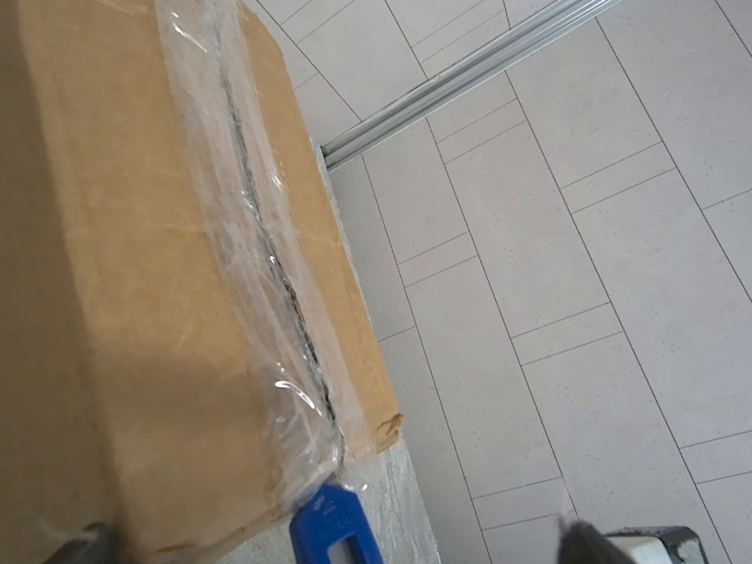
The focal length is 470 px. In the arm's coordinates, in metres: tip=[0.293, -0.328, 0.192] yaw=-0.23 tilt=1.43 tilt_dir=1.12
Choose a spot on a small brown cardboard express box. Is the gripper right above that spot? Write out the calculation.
Small brown cardboard express box: pixel (61, 386)
Going straight down, the gripper lands: below the image
Offset right in the image: about -0.045 m
Offset up in the image: about 0.026 m
Image right, in the arm's axes = (cos(yaw), sin(yaw)) = (cos(-0.23), sin(-0.23)) = (0.974, -0.228)
Image up, in the arm's axes = (-sin(yaw), cos(yaw)) = (0.228, 0.974)
Move = offset right * image right + offset up * image up = -0.045 * (0.974, -0.228) + 0.026 * (0.228, 0.974) = (-0.038, 0.036) m
Goal = tip + move = (0.293, -0.328) + (-0.038, 0.036) = (0.255, -0.292) m
Distance to move = sqrt((-0.038)^2 + 0.036^2) = 0.052 m
Lined up (within 0.02 m)? 0.052 >= 0.02, so no
